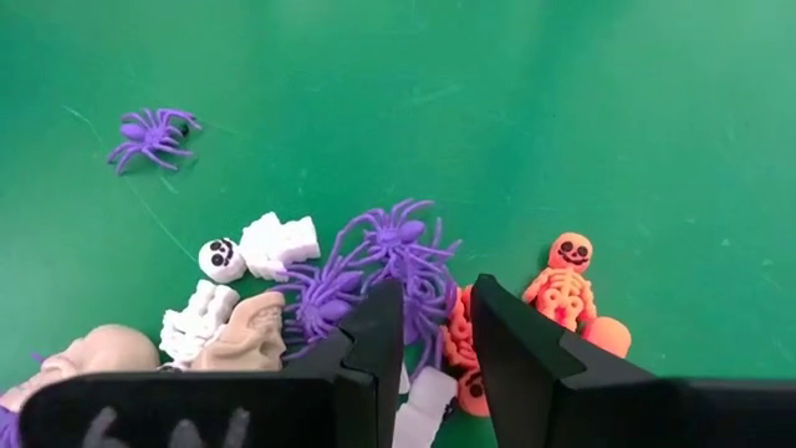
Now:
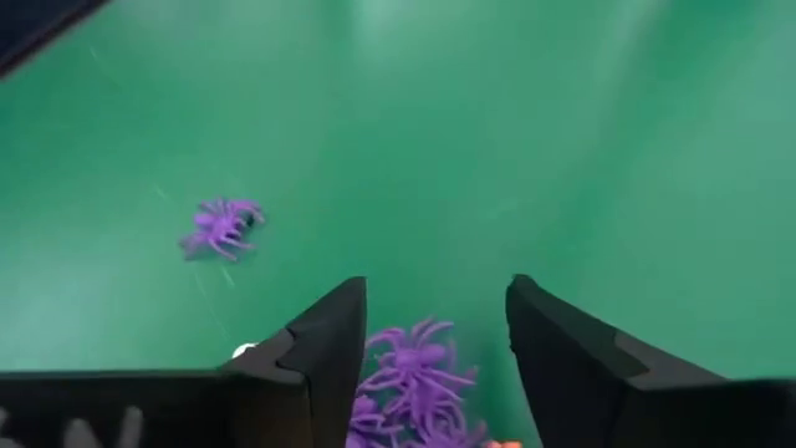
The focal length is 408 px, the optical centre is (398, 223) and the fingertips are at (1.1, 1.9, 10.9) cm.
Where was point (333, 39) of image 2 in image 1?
out of view
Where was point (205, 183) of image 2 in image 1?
[126, 96]
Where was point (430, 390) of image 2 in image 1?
[411, 263]
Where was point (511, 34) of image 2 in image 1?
out of view
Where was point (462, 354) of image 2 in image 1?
[439, 228]
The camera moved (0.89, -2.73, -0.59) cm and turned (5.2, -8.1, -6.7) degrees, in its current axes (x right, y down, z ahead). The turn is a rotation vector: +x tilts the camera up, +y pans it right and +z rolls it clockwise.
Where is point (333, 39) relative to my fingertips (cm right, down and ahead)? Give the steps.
Same point in image 1: out of view, so can't triangulate
Depth ≈ 21.7 cm
Right of the camera = (x - centre x) × depth / focal length = (333 - 398) × 21.7 / 408 = -3.5 cm
Down from the camera = (y - centre y) × depth / focal length = (39 - 223) × 21.7 / 408 = -9.8 cm
From the fingertips = (right, down, depth) - fingertips = (-3.5, -9.8, 21.7) - (1.1, 1.9, 10.9) = (-4.6, -11.7, 10.8) cm
Between the fingers? no
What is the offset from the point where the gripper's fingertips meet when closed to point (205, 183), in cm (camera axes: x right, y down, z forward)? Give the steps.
Same point in image 1: (126, 96)
Lens distortion: small
With the camera's turn undone = (126, 96) rotated by (-5.2, 8.1, 6.7) degrees = (221, 119)
Disparity in y = 119 - 183 = -64 px
Pixels from centre = 119 - 223 = -104 px
Depth = (focal length × move down - pixels from centre × move ahead) / disparity = (408 × (-2.73) - (-104) × (-0.59)) / (-64) = (-1113.84 - 61.36) / (-64) = -1175.2 / (-64) = 18.4 cm
Right of the camera = (x - centre x) × depth / focal length = (205 - 398) × 18.4 / 408 = -8.7 cm
Down from the camera = (y - centre y) × depth / focal length = (183 - 223) × 18.4 / 408 = -1.8 cm
From the fingertips = (right, down, depth) - fingertips = (-8.7, -1.8, 18.4) - (1.1, 1.9, 10.9) = (-9.8, -3.7, 7.5) cm
Between the fingers? no
